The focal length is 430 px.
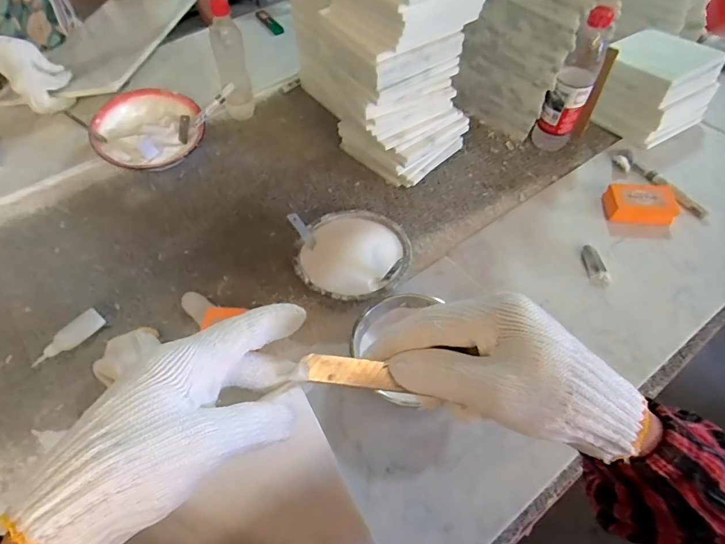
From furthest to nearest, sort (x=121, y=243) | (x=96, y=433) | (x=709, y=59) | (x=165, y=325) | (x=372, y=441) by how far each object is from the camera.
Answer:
(x=709, y=59) → (x=121, y=243) → (x=165, y=325) → (x=372, y=441) → (x=96, y=433)

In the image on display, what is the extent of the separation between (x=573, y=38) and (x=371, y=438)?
644mm

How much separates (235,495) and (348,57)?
592mm

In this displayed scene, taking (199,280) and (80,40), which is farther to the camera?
(80,40)

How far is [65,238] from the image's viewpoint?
692mm

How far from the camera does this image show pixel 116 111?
2.570 feet

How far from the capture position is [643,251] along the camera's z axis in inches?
26.77

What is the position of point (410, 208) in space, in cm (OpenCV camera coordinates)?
(7.9, -10.5, 73.6)

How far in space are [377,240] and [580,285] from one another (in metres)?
0.296

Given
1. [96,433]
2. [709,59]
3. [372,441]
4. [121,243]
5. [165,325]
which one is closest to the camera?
[96,433]

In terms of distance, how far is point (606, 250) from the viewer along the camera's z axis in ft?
2.191

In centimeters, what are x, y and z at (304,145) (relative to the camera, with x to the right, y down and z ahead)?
(-11.4, -24.2, 84.0)

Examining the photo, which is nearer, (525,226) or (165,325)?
(165,325)

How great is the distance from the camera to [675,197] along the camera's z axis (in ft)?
2.341

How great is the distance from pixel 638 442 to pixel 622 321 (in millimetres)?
430

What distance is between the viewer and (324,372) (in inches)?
10.12

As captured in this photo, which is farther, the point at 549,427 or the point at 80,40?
the point at 80,40

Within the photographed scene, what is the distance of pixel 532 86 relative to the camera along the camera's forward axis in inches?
30.19

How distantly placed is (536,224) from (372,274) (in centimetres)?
30.0

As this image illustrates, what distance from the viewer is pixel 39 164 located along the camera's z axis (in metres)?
0.793

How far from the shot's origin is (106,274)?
2.127 ft

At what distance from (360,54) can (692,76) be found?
0.604 meters

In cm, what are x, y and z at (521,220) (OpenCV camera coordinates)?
(25.6, -8.1, 71.0)
